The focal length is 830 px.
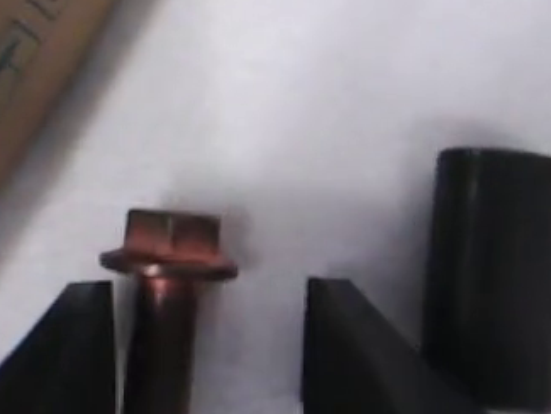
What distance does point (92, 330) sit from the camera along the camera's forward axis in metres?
0.101

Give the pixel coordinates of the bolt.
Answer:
(160, 402)

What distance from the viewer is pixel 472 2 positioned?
14.4 cm

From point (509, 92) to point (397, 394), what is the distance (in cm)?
7.1

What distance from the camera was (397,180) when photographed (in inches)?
5.60

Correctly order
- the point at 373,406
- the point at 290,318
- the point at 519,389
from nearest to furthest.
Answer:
the point at 373,406
the point at 519,389
the point at 290,318

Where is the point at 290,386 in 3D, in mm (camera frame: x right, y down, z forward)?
(2, 29, 141)

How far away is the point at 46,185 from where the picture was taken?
0.478ft

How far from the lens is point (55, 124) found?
14.6 centimetres

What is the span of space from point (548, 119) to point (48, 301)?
8.9 cm

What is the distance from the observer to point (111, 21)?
14.6 centimetres

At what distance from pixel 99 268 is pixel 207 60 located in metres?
0.041

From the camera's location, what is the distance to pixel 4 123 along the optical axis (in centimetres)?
12.8

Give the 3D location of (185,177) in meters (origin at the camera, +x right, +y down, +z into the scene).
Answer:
(-0.016, -0.005, 0.145)

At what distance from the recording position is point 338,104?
5.67 inches

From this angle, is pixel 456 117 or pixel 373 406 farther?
pixel 456 117

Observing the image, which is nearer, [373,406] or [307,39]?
[373,406]

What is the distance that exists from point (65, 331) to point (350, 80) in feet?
0.228
